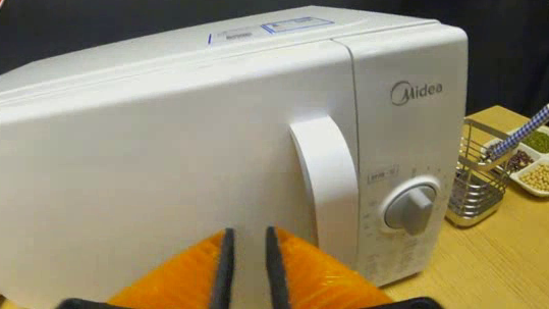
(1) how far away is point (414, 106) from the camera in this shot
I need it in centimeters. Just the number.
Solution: 14.5
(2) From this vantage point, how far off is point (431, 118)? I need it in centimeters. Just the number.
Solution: 15.1
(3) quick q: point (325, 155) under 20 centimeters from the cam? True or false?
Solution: true
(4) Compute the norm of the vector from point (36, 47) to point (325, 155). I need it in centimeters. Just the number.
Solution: 50.9
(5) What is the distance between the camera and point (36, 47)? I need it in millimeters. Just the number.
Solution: 390
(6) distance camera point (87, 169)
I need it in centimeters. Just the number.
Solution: 13.5
